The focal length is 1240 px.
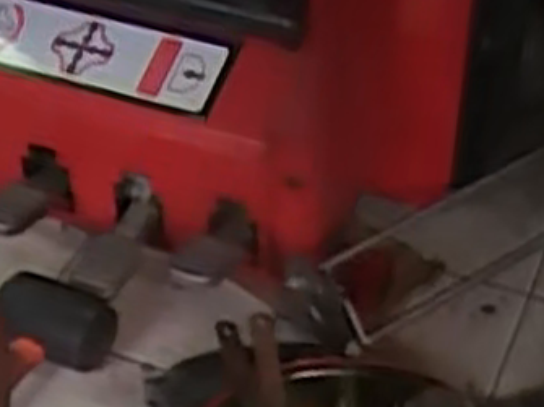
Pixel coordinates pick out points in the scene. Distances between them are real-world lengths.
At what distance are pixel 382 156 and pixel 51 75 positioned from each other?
373 millimetres

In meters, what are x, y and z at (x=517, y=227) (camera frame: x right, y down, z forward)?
(0.220, 0.022, 1.107)

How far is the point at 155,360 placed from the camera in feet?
3.43

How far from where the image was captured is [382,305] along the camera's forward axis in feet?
3.46

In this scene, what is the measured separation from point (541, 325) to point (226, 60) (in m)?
0.39

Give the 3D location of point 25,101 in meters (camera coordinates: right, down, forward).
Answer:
(-0.195, -0.080, 1.006)

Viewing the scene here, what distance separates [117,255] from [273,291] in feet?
0.45

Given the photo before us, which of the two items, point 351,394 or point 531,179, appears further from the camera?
point 531,179

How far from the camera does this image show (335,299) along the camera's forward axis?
0.95 m

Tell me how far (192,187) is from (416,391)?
9.73 inches

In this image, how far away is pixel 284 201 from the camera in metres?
1.01

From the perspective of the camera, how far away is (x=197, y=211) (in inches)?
41.48

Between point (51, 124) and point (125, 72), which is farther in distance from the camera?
point (51, 124)

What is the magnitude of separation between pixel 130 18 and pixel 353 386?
323 millimetres

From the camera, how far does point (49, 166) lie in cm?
108.5

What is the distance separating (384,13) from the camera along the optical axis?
105.7 cm

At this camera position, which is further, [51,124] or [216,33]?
[51,124]

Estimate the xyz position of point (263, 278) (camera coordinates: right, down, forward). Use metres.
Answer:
(-0.007, 0.065, 1.073)

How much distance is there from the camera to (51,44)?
37.20 inches

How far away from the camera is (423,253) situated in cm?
110.9

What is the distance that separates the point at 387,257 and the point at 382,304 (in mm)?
49
